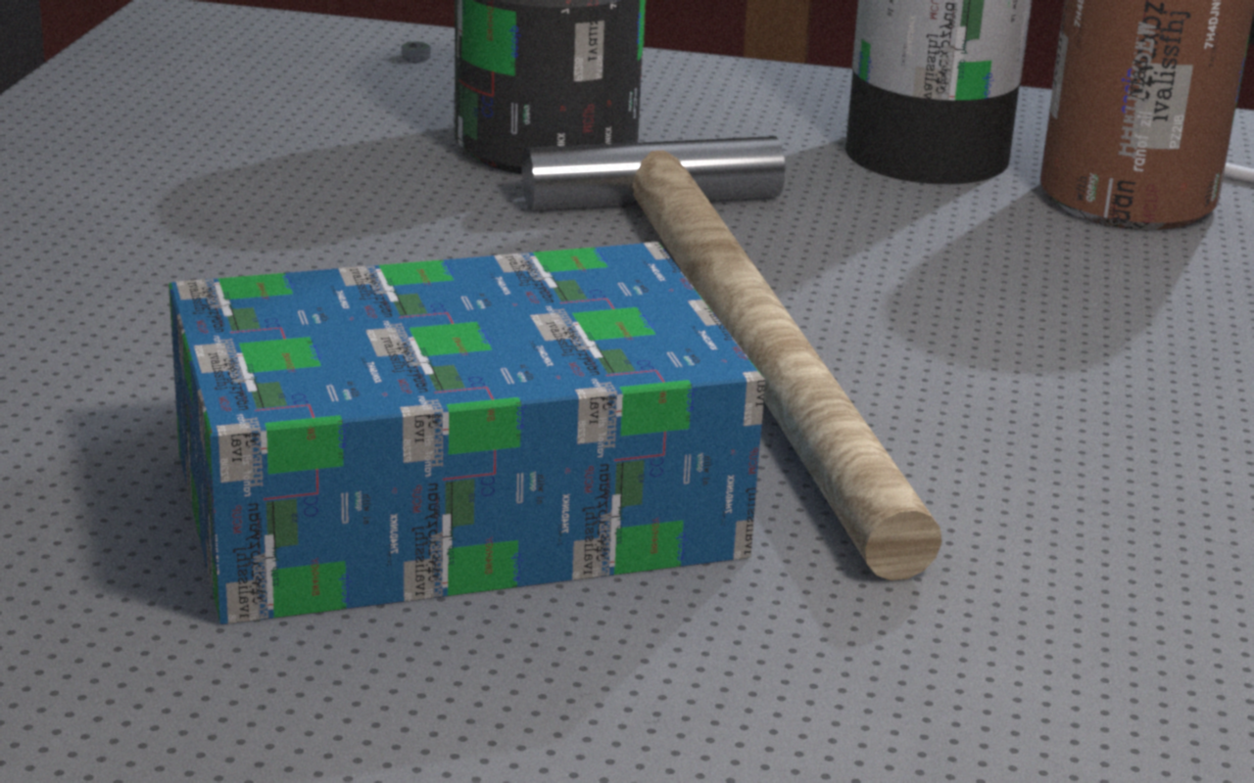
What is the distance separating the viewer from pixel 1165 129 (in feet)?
2.95

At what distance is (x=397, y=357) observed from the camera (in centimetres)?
64.5

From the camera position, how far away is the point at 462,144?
963 mm

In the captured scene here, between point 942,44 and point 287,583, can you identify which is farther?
point 942,44

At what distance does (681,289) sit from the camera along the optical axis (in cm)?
69.8

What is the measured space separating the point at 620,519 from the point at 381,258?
0.25 m

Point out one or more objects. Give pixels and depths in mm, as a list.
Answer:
- box (458, 428): 621 mm
- nut (415, 52): 1081 mm

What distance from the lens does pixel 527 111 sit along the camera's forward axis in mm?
933

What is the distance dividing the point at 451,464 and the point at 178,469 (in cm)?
12.7

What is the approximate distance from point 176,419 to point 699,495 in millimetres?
180

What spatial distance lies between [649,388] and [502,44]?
0.33m

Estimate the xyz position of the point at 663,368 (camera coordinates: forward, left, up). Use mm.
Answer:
(646, -11, 7)

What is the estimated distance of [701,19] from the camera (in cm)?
352.8

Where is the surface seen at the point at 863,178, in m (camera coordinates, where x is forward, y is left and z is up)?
(0.967, -0.106, 0.096)

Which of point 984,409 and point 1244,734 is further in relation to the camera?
point 984,409

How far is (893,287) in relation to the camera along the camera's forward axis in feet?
2.83

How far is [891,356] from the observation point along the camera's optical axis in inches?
31.72

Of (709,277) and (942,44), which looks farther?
(942,44)
